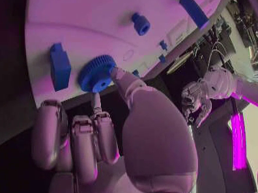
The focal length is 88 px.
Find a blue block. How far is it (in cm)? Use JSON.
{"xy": [60, 66], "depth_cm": 5.1}
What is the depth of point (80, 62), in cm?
9.5
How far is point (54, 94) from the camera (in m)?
0.11
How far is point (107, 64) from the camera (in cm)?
11.2
